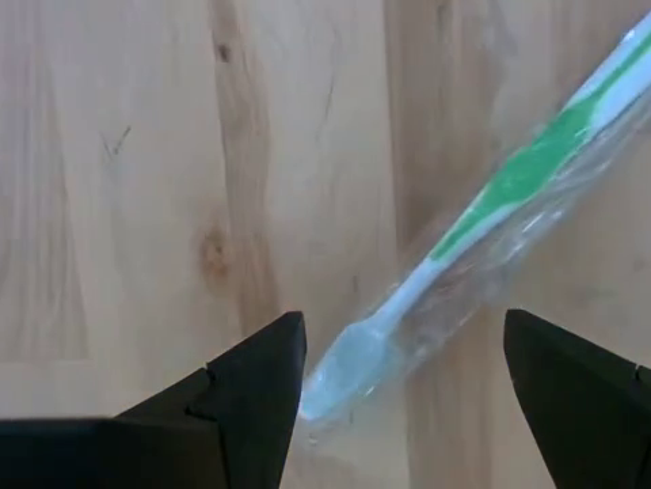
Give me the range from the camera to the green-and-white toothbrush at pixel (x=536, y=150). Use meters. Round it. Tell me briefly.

The distance from the camera to the green-and-white toothbrush at pixel (x=536, y=150) is 0.11 meters.

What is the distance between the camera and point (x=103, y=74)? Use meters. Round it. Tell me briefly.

Along the camera's viewing axis, point (x=103, y=74) is 0.13 meters out.

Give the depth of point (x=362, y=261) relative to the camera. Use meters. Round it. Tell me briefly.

The distance from the camera to point (x=362, y=261) is 0.13 meters.

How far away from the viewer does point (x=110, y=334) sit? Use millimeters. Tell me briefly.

The z-distance from the camera to point (x=110, y=334) is 137 millimeters.

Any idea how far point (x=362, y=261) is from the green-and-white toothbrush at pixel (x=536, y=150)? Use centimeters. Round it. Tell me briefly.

The estimated distance from the green-and-white toothbrush at pixel (x=536, y=150) to point (x=362, y=261) is 6 centimeters.

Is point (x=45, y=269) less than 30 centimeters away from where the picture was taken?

Yes

